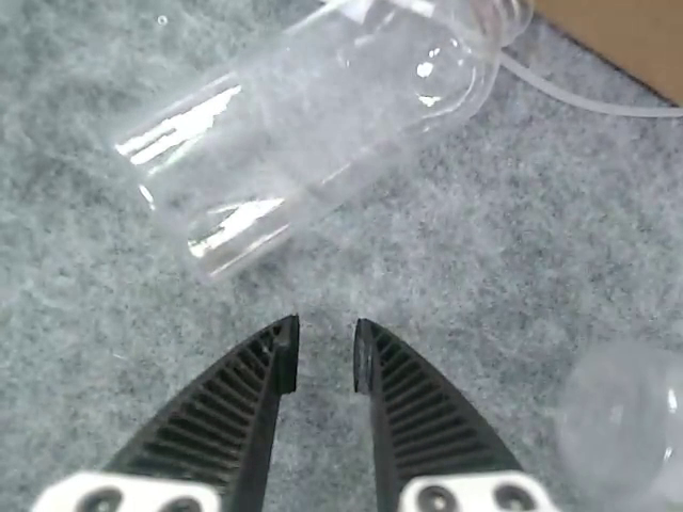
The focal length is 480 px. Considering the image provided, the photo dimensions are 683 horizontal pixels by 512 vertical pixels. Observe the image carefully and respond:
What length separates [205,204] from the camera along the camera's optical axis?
5.59 inches

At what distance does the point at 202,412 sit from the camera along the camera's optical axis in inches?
3.69

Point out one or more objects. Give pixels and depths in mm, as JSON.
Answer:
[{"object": "uncapped bottle", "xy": [311, 128], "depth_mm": 148}]

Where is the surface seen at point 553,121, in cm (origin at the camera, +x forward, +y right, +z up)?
(15.7, 6.6, 4.4)

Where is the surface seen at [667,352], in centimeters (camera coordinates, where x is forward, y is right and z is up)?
(15.2, 10.0, -3.0)

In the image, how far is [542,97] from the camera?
15.8 cm

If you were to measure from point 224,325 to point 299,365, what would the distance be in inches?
0.96

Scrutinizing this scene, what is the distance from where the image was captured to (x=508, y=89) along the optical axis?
157 mm

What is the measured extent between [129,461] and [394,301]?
0.275 feet

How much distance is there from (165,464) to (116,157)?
0.096 meters

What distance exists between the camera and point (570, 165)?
6.15 inches

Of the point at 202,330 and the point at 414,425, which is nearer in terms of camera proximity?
the point at 414,425

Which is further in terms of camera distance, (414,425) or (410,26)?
(410,26)

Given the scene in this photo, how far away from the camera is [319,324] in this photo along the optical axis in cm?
14.2

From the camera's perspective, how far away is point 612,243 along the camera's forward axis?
15.5 centimetres

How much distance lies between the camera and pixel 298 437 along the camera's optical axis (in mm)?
138

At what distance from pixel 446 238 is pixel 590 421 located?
71mm
